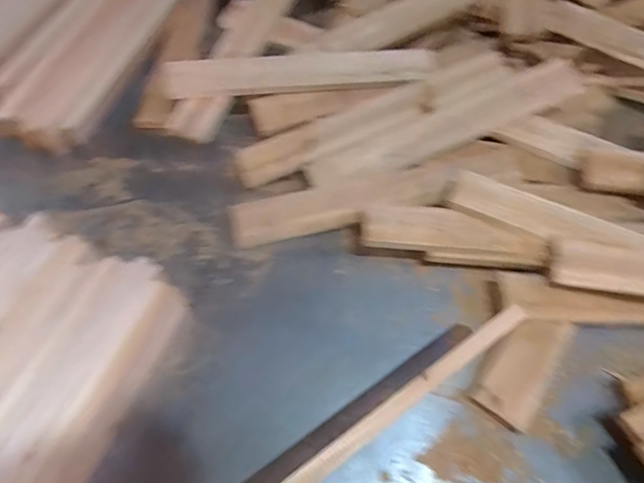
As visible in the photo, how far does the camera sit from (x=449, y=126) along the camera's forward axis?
0.744 metres

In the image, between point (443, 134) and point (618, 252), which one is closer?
point (618, 252)

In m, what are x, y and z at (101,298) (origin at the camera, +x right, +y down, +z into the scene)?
(-0.293, 0.076, 0.573)

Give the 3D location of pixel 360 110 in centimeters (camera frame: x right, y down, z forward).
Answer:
(6.9, -23.6, 77.6)

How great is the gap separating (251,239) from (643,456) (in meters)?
0.586

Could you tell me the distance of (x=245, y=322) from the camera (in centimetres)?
63.6

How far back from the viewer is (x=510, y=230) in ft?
2.149

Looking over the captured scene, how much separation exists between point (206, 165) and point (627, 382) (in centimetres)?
74.3

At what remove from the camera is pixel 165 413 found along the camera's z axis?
56.1 cm

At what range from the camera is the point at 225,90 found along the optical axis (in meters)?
0.781

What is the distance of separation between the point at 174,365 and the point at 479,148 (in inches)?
23.53

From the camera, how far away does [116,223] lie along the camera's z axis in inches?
28.21

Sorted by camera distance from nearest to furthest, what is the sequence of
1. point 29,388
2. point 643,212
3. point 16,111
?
point 29,388, point 643,212, point 16,111

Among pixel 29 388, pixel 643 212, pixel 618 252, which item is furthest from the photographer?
pixel 643 212

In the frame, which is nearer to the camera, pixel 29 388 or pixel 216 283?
pixel 29 388

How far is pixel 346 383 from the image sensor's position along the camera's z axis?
0.590 meters

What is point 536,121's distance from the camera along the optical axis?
75.4cm

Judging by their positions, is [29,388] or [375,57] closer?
[29,388]

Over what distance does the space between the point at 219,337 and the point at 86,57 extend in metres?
0.629

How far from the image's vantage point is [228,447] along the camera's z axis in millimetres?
544

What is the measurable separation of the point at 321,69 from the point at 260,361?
0.521 m

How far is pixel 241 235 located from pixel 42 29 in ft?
1.797

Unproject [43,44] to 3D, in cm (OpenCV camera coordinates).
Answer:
(-51.3, -36.3, 79.6)
